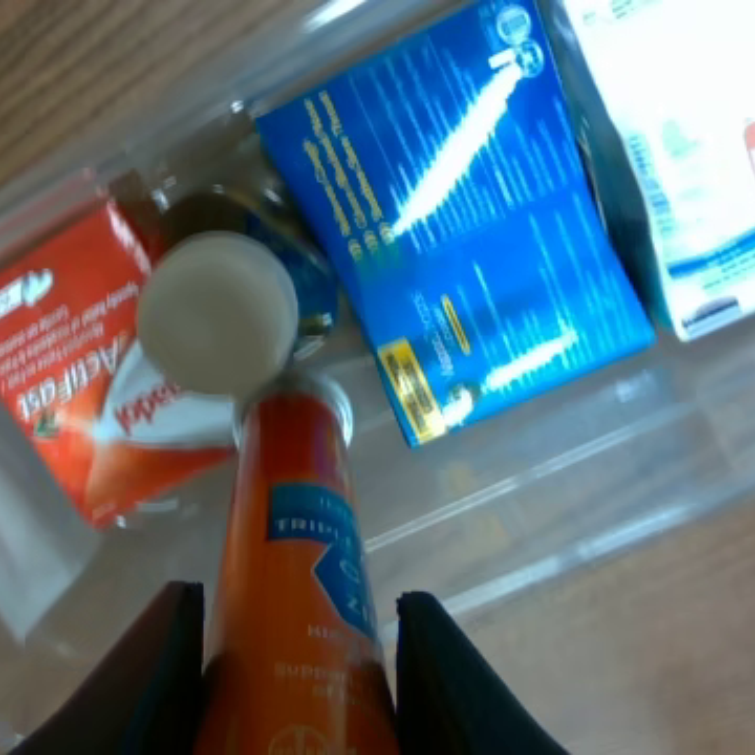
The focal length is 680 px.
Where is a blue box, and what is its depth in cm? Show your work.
Location: (422, 149)
Opposite edges: (388, 50), (539, 393)
Size in the image = √((539 − 388)² + (393 − 50)²) = 375 px
Actual size ≈ 10.7 cm
Distance from the camera = focal length × actual size ÷ size in the image = 680 × 10.7 ÷ 375 = 19.4 cm
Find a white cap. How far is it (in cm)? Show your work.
Location: (217, 317)
Opposite edges: (205, 393), (232, 234)
Size in the image = √((232 − 205)² + (393 − 234)²) = 161 px
Actual size ≈ 3.0 cm
Distance from the camera = focal length × actual size ÷ size in the image = 680 × 3.0 ÷ 161 = 12.7 cm
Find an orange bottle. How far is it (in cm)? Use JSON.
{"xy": [296, 678], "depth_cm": 7.7}
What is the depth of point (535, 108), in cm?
17.9
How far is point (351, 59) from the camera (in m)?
0.216
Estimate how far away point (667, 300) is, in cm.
18.7
